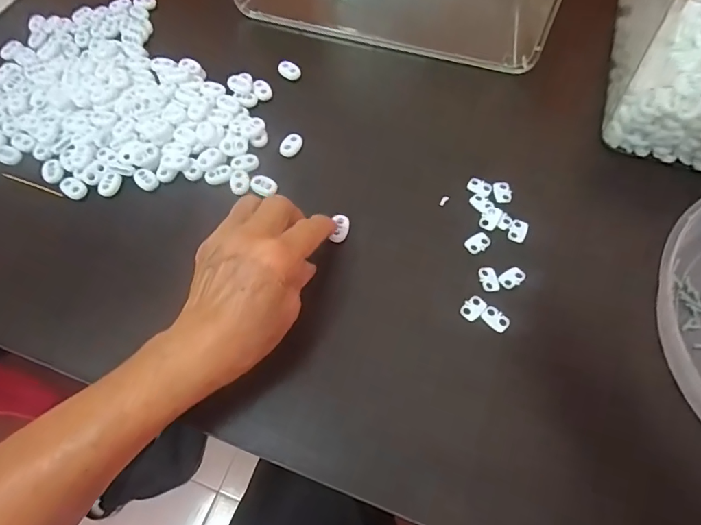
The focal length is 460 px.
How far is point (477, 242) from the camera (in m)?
0.345
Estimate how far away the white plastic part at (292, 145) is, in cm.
38.6
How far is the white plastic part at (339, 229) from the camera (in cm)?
34.8
